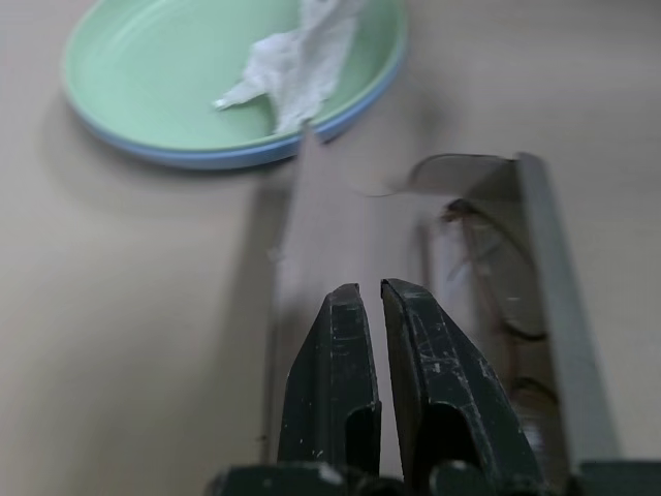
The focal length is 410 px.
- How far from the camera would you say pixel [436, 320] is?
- Close to 7.5 cm.
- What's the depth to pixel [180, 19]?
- Its depth is about 27.0 cm.
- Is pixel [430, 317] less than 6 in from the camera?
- Yes
